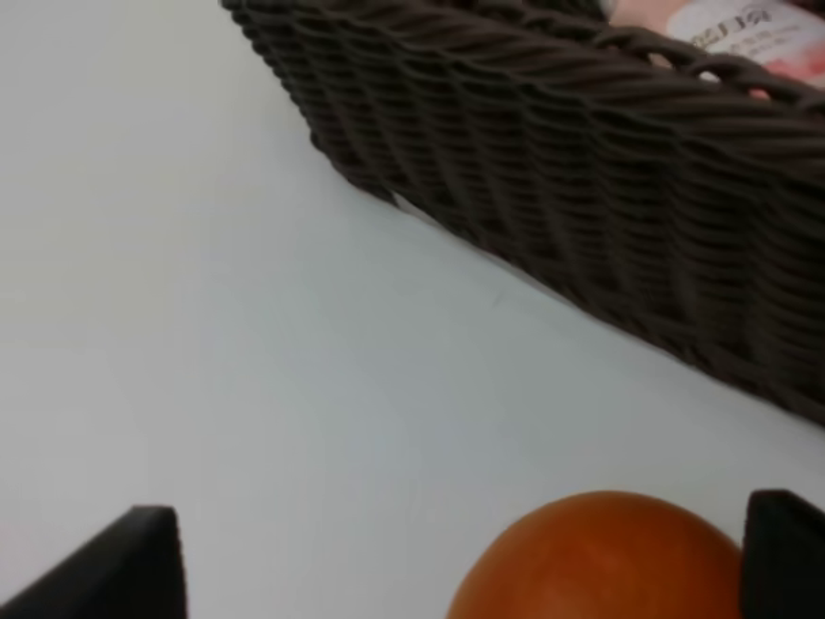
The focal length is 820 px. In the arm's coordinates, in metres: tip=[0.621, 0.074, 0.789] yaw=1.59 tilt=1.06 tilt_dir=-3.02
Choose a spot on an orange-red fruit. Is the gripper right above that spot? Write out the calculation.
Orange-red fruit: pixel (600, 578)
Spot straight below the gripper: (491, 612)
Error right in the picture ~ 0.019 m
Error up in the picture ~ 0.003 m
Picture right, in the arm's axes = (cos(yaw), sin(yaw)) = (cos(1.59), sin(1.59)) = (-0.019, 1.000)
Picture up, in the arm's axes = (-sin(yaw), cos(yaw)) = (-1.000, -0.019)
Move = error right * picture right + error up * picture up = 0.019 * (-0.019, 1.000) + 0.003 * (-1.000, -0.019) = (-0.003, 0.019) m
Goal = tip + move = (0.621, 0.074) + (-0.003, 0.019) = (0.618, 0.093) m
Length of the move = sqrt((-0.003)**2 + 0.019**2) = 0.019 m
Lined up (within 0.02 m)? 0.019 < 0.02, so yes
